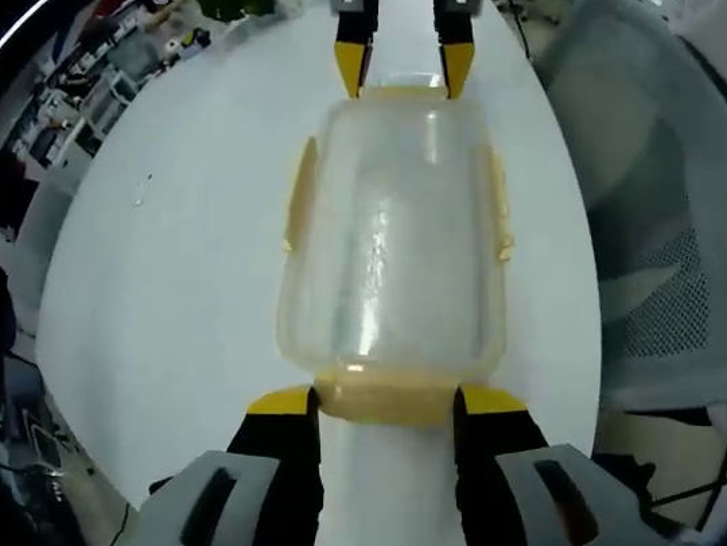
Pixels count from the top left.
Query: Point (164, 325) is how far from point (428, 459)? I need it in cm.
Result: 28.8 centimetres
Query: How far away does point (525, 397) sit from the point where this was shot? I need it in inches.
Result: 6.6 inches
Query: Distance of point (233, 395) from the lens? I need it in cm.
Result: 21.7 centimetres
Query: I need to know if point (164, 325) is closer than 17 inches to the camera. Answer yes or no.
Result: yes
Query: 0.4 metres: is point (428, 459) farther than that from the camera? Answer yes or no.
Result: no
